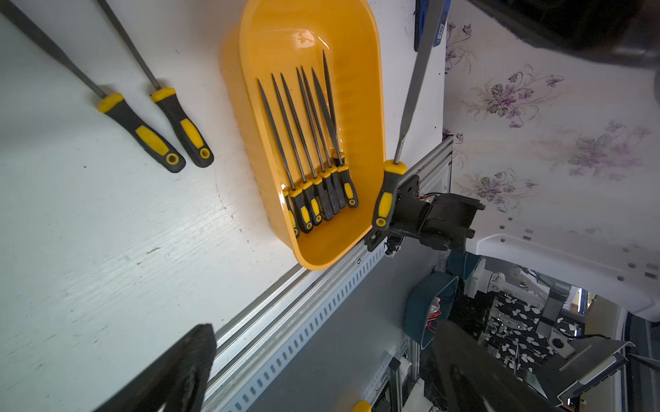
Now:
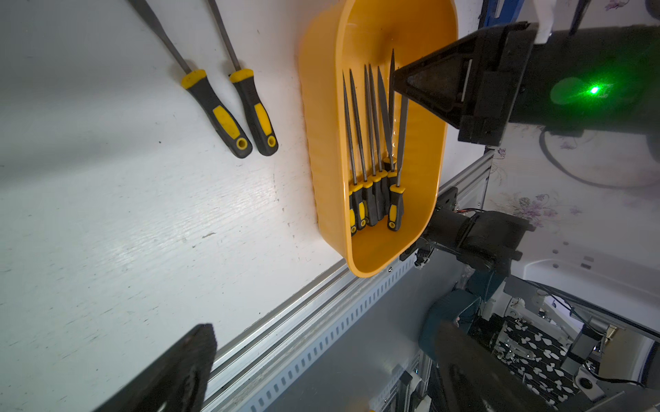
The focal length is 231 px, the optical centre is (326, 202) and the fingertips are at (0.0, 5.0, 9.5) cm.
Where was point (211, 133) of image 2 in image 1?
[140, 152]
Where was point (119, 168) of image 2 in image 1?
[44, 197]
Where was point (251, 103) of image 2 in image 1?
[176, 119]
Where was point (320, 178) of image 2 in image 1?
[262, 182]
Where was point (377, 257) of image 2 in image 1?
[333, 250]
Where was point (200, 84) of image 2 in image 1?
[118, 108]
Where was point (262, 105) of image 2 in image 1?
[190, 120]
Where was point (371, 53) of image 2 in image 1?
[301, 56]
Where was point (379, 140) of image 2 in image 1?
[324, 137]
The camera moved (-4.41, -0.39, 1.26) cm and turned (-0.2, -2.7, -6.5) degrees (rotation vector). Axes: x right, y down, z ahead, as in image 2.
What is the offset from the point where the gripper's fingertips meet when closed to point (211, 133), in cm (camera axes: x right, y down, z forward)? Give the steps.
Same point in image 1: (140, 152)
Lens distortion: small
Corrected for the turn = (140, 152) rotated by (0.2, 2.7, 6.5) degrees = (164, 133)
Disparity in x = 164 - 211 = -47 px
Pixels from centre = 164 - 326 = -162 px
Depth = (focal length · move right - pixels from centre · move ahead) / disparity = (231 · (-4.41) - (-162) · 1.26) / (-47) = (-1018.71 - (-204.12)) / (-47) = -814.59 / (-47) = 17.3 cm
Right of the camera ≈ -8.6 cm
Down from the camera ≈ -4.9 cm
Offset = (right, down, depth) - fingertips = (-8.6, -4.9, 17.3) - (0.0, 5.0, 9.5) = (-8.6, -9.9, 7.8) cm
Is that point where the fingertips would close? no
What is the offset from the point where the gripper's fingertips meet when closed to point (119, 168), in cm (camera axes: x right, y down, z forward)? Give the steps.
Same point in image 1: (44, 197)
Lens distortion: small
Corrected for the turn = (44, 197) rotated by (0.2, 2.7, 6.5) degrees = (72, 167)
Disparity in x = 72 - 119 = -47 px
Pixels from centre = 72 - 326 = -254 px
Depth = (focal length · move right - pixels from centre · move ahead) / disparity = (231 · (-4.41) - (-254) · 1.26) / (-47) = (-1018.71 - (-320.04)) / (-47) = -698.67 / (-47) = 14.9 cm
Right of the camera = (x - centre x) · depth / focal length = (119 - 326) · 14.9 / 231 = -13.4 cm
Down from the camera = (y - centre y) · depth / focal length = (168 - 202) · 14.9 / 231 = -2.2 cm
Offset = (right, down, depth) - fingertips = (-13.4, -2.2, 14.9) - (0.0, 5.0, 9.5) = (-13.4, -7.2, 5.4) cm
Is that point where the fingertips would close? no
